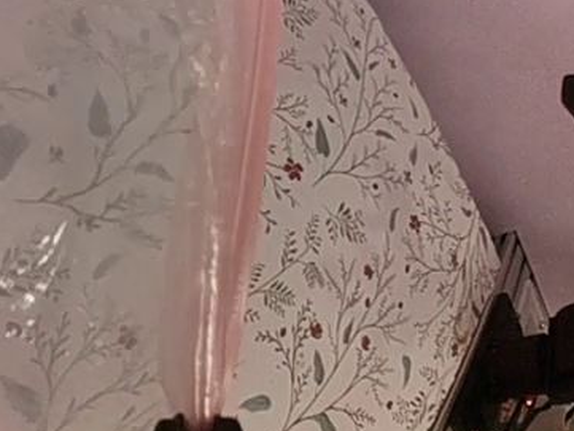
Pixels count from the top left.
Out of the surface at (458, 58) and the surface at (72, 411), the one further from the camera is the surface at (458, 58).
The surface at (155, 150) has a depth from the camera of 310 millimeters.
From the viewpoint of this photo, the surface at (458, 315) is 521 millimeters away.
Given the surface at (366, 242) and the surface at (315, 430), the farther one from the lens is the surface at (366, 242).
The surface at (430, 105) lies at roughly 657 millimeters from the camera.
